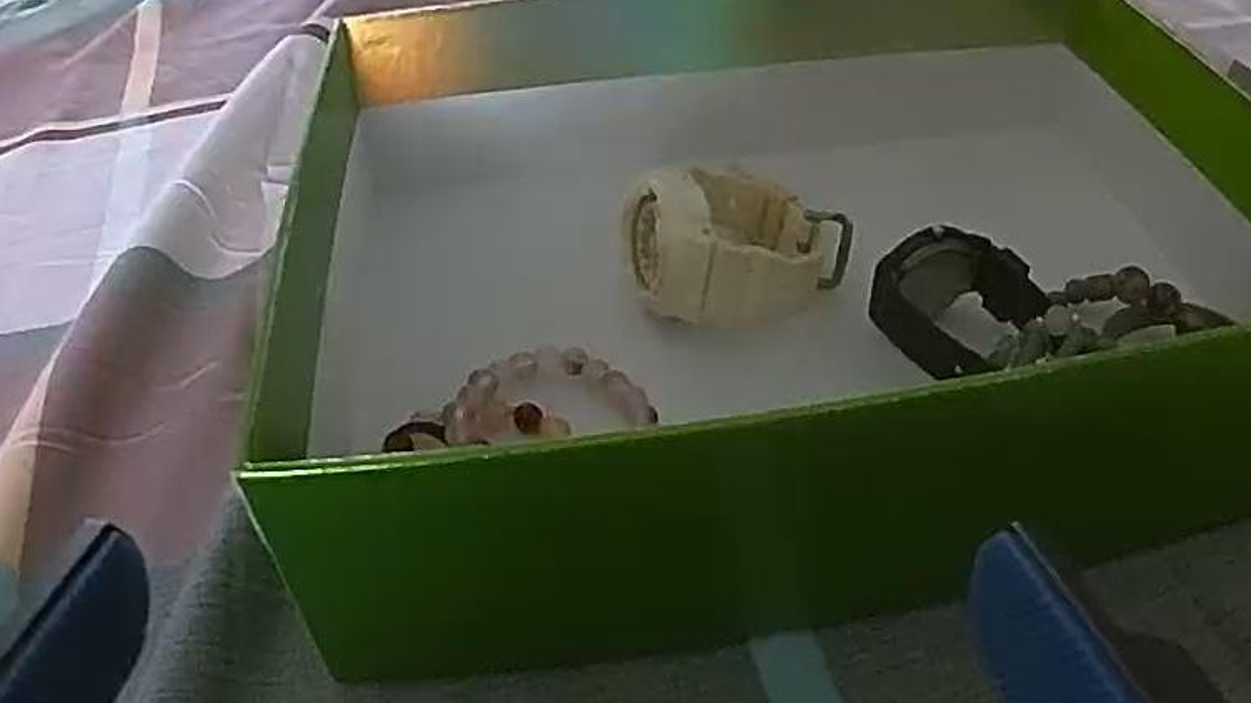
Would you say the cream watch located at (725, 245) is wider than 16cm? Nope
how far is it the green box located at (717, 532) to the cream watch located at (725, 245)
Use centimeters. 10.7cm
